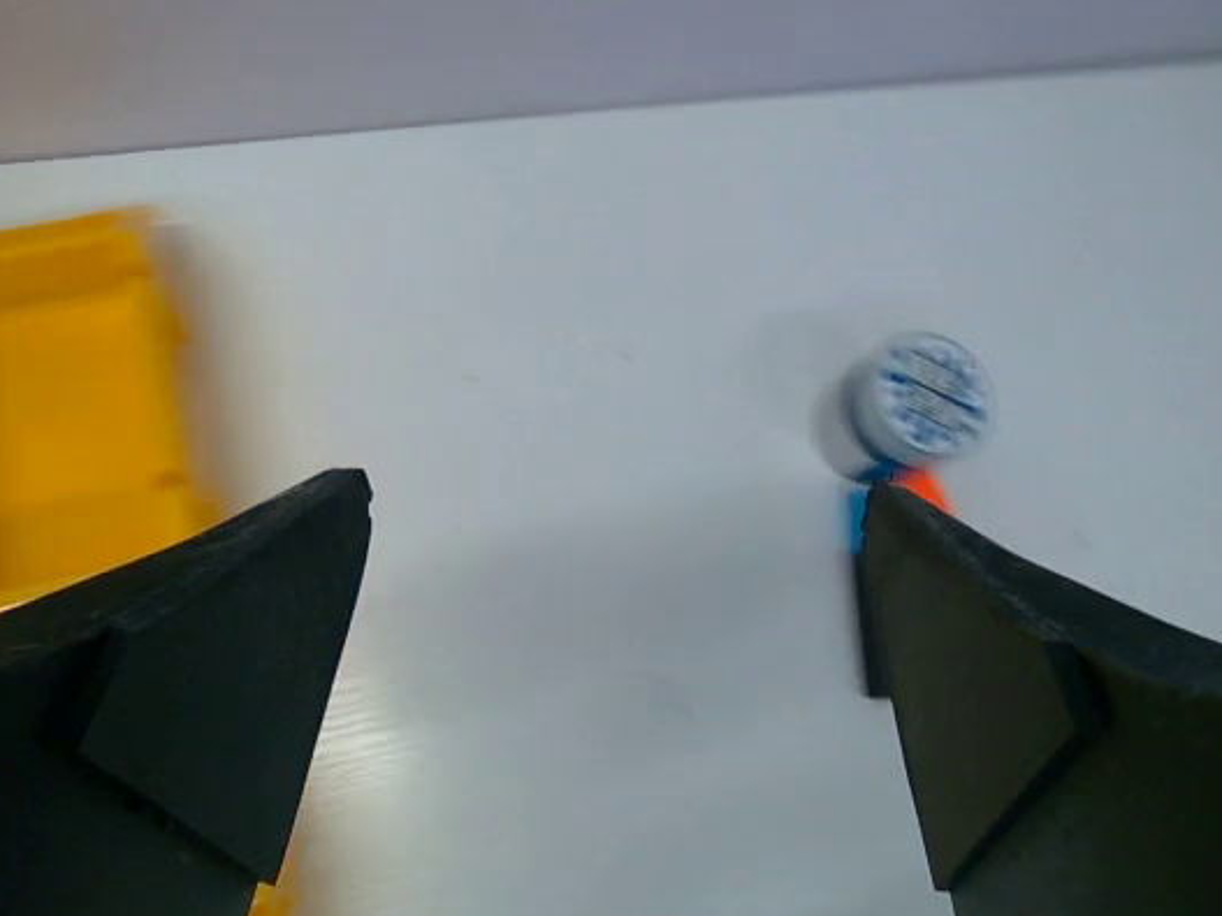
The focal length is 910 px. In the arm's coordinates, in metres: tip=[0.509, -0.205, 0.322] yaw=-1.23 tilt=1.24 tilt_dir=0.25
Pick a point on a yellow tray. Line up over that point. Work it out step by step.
Yellow tray: pixel (47, 439)
Where the gripper would land: (483, 645)
Error right in the picture ≈ -0.202 m
Error up in the picture ≈ 0.083 m
Picture right, in the arm's axes = (cos(yaw), sin(yaw)) = (cos(-1.23), sin(-1.23)) = (0.334, -0.942)
Picture up, in the arm's axes = (-sin(yaw), cos(yaw)) = (0.942, 0.334)
Move = error right · picture right + error up · picture up = -0.202 · (0.334, -0.942) + 0.083 · (0.942, 0.334) = (0.011, 0.218) m
Goal = tip + move = (0.509, -0.205) + (0.011, 0.218) = (0.520, 0.013) m
Length of the move = √(0.011² + 0.218²) = 0.218 m
Already lined up (within 0.02 m)? 0.218 ≥ 0.02, so no
